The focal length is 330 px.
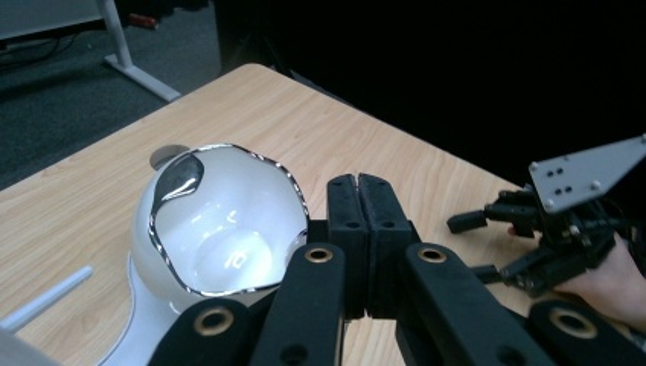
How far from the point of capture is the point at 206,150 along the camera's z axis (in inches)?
10.32

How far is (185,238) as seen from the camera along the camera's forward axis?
0.269m

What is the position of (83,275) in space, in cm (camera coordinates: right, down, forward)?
(-13.1, 4.9, 17.7)

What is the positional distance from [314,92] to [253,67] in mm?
116

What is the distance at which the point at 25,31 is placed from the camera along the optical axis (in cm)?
122.6

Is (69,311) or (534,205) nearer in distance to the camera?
(69,311)

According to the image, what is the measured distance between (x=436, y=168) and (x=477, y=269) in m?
0.176

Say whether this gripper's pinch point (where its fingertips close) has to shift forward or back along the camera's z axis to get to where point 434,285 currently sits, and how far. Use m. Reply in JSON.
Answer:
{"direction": "back", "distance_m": 0.050}

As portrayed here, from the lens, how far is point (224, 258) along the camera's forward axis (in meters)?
0.274

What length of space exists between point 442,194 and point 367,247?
1.198ft

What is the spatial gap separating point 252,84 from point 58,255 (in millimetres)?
341

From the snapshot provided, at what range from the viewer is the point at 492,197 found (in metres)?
0.432

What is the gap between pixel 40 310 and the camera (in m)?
0.148

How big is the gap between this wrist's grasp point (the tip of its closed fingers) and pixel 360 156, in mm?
339

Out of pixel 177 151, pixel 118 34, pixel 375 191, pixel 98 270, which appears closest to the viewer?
pixel 375 191

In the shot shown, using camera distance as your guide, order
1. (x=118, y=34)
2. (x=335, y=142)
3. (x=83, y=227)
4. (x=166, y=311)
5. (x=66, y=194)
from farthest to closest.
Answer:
1. (x=118, y=34)
2. (x=335, y=142)
3. (x=66, y=194)
4. (x=83, y=227)
5. (x=166, y=311)

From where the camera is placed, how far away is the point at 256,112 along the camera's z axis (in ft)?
1.557

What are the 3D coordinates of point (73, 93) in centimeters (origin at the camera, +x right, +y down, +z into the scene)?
(-107.3, -39.1, 139.6)

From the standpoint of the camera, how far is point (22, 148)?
116.0cm

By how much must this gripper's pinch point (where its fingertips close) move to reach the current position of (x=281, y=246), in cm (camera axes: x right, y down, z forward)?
(-4.7, 4.9, 17.8)

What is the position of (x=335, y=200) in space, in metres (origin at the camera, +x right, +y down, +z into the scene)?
(0.003, 0.005, 0.098)

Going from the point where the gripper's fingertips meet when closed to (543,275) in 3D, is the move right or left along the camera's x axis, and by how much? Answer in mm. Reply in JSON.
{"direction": "right", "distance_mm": 184}

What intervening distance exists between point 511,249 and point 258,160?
303mm

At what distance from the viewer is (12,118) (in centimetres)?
124.7

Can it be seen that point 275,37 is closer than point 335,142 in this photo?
No

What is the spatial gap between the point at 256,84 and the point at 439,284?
1.670 feet

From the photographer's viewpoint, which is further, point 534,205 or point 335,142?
point 335,142
